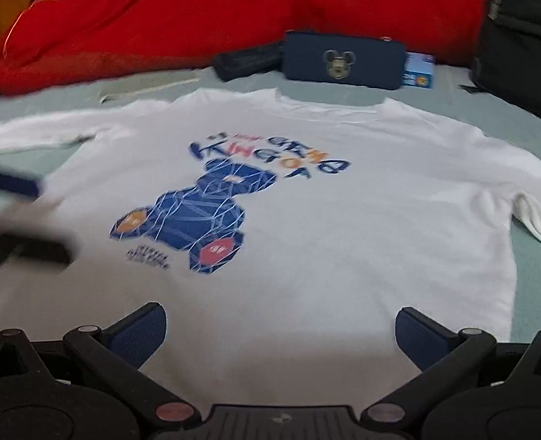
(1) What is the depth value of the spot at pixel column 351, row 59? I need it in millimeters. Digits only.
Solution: 499
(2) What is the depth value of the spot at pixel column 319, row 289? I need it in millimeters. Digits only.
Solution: 188
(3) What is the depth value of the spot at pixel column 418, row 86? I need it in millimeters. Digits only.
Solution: 508
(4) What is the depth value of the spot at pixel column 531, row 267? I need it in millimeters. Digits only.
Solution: 189
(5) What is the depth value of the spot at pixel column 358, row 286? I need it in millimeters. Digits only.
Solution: 187
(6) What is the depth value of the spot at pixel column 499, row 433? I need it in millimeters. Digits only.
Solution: 44
